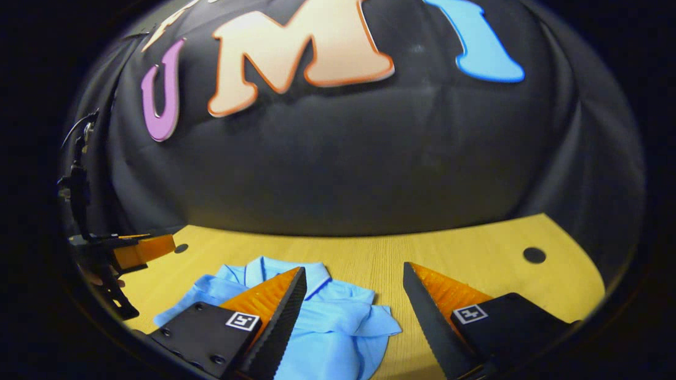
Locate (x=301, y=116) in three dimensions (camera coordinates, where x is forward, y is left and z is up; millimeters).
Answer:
(303, 63, 138)

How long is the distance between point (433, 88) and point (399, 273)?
0.346m

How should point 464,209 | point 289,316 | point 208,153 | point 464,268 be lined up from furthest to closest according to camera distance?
point 208,153 → point 464,209 → point 464,268 → point 289,316

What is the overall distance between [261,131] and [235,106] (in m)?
0.084

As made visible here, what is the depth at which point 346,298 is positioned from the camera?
243 mm

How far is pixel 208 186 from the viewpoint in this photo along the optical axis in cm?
41.1

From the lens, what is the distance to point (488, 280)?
0.663 ft

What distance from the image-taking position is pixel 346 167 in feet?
1.087

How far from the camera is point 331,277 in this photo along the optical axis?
0.300 meters

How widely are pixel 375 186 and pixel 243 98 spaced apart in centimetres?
30.5

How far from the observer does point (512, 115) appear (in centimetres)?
23.0

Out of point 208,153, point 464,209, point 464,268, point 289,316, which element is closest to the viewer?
point 289,316

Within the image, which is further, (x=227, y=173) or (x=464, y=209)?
(x=227, y=173)

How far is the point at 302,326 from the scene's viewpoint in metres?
0.199

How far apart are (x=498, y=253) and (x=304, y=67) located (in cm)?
49.6

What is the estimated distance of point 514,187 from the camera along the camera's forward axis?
28.9 centimetres

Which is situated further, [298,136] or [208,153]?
[208,153]

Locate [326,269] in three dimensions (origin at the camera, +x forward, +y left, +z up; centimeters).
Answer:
(32.3, 2.2, -15.9)

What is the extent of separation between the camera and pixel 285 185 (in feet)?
1.208

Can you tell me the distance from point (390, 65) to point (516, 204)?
42.4 centimetres

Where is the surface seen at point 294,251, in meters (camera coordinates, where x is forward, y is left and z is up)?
(0.382, 0.091, -0.145)

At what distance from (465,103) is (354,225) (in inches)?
13.22

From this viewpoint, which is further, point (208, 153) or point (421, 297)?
point (208, 153)
